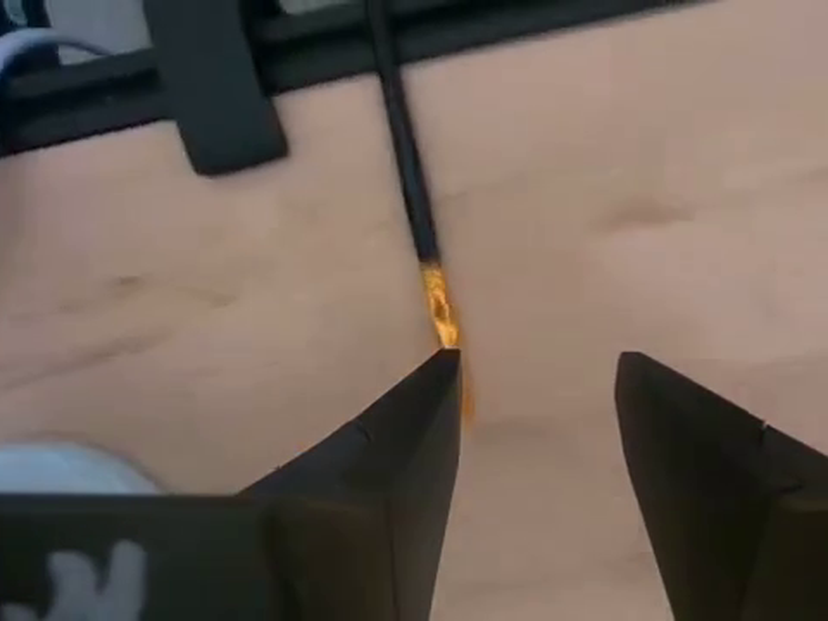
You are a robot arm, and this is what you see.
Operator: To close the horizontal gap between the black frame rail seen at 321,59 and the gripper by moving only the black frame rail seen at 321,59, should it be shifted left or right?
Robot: right
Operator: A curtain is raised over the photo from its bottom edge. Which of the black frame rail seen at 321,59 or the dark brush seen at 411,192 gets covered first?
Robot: the dark brush
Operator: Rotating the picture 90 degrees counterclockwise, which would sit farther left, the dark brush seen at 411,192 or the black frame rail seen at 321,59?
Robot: the black frame rail
